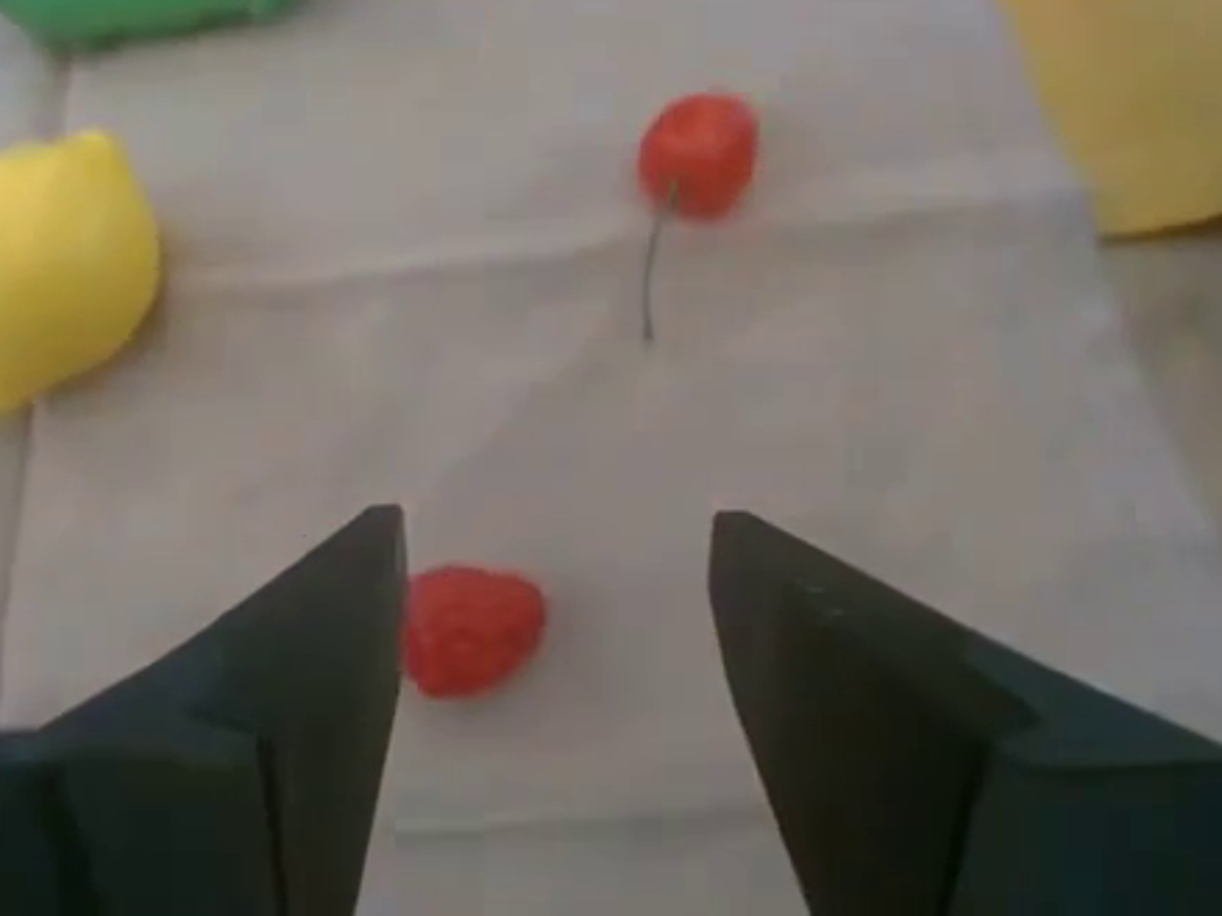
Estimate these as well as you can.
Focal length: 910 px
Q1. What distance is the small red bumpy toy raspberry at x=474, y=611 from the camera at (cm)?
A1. 16.3 centimeters.

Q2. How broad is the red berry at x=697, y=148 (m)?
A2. 0.024 meters.

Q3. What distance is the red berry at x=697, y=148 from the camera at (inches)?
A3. 7.4 inches.

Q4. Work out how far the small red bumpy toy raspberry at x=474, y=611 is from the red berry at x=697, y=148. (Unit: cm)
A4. 10.4 centimeters.

